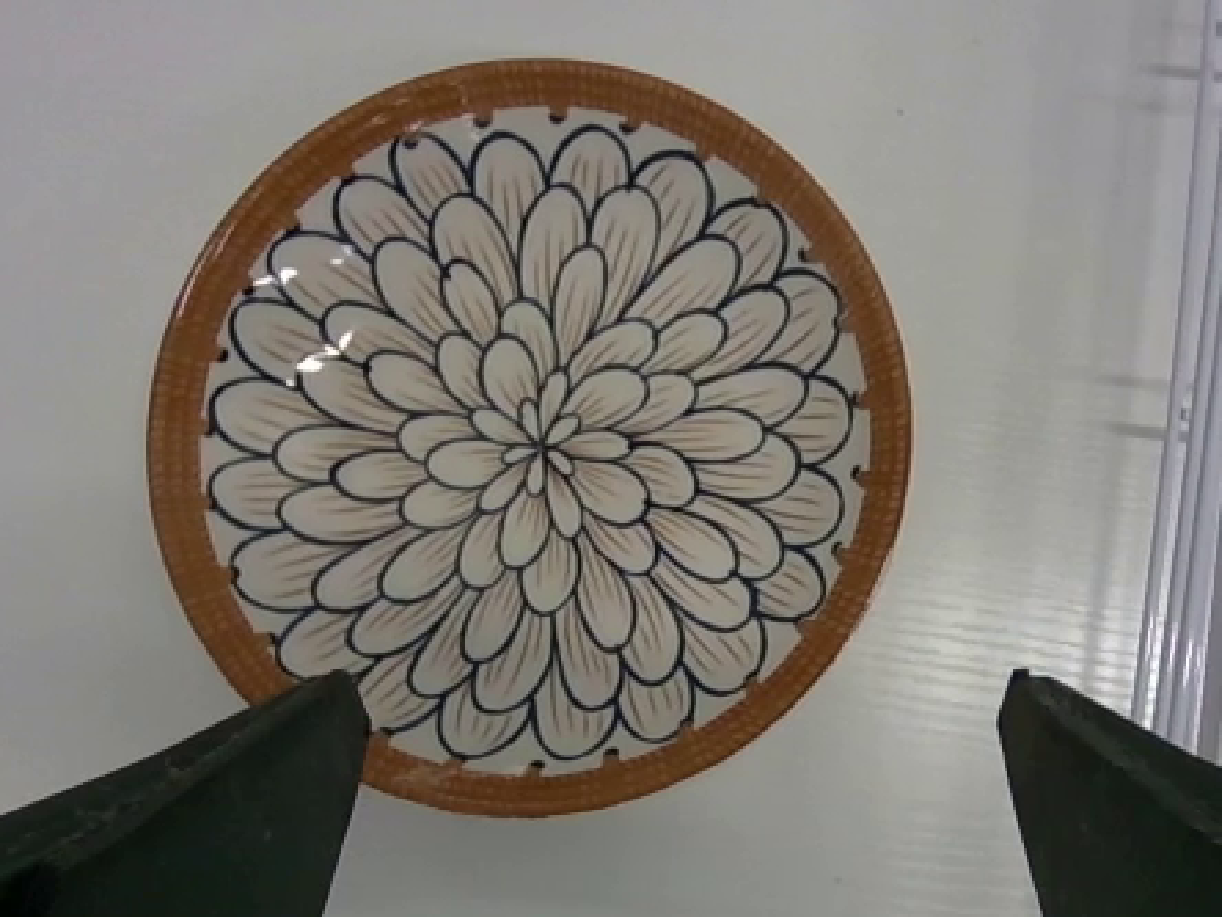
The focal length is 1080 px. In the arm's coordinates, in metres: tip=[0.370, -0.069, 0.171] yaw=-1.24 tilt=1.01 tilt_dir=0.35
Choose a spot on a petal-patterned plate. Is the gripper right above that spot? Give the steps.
Petal-patterned plate: at (529, 439)
Spot straight below the gripper: (715, 703)
Gap right in the picture ≈ -0.054 m
Gap up in the picture ≈ 0.077 m
Picture right, in the arm's axes = (cos(yaw), sin(yaw)) = (cos(-1.24), sin(-1.24)) = (0.325, -0.946)
Picture up, in the arm's axes = (-sin(yaw), cos(yaw)) = (0.946, 0.325)
Move = gap right × picture right + gap up × picture up = -0.054 × (0.325, -0.946) + 0.077 × (0.946, 0.325) = (0.055, 0.076) m
Goal = tip + move = (0.370, -0.069) + (0.055, 0.076) = (0.425, 0.007) m
Length of the move = √(0.055² + 0.076²) = 0.094 m
Lined up (within 0.02 m)? 0.094 ≥ 0.02, so no
